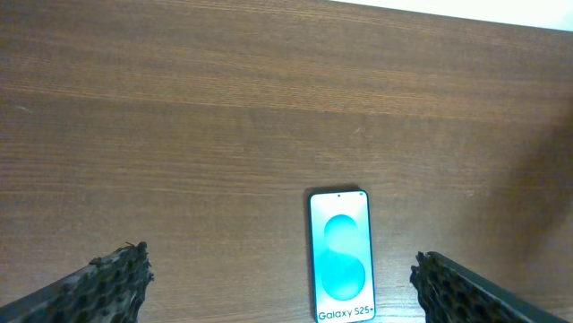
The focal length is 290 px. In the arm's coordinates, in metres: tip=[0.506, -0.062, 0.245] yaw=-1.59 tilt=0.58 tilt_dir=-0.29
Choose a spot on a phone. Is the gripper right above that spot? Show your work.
Phone: at (343, 270)
Going straight down, the gripper lands at: (248, 212)
Offset right in the image ≈ 0.114 m
Offset up in the image ≈ -0.069 m
Image right, in the arm's axes = (cos(yaw), sin(yaw)) = (cos(-1.59), sin(-1.59)) = (-0.019, -1.000)
Image up, in the arm's axes = (-sin(yaw), cos(yaw)) = (1.000, -0.019)
Move = offset right · image right + offset up · image up = 0.114 · (-0.019, -1.000) + (-0.069) · (1.000, -0.019) = (-0.071, -0.113) m
Target = tip + move = (0.506, -0.062) + (-0.071, -0.113) = (0.435, -0.175) m
Distance to move = √((-0.071)² + (-0.113)²) = 0.133 m
Lined up (within 0.02 m)? 0.133 ≥ 0.02, so no
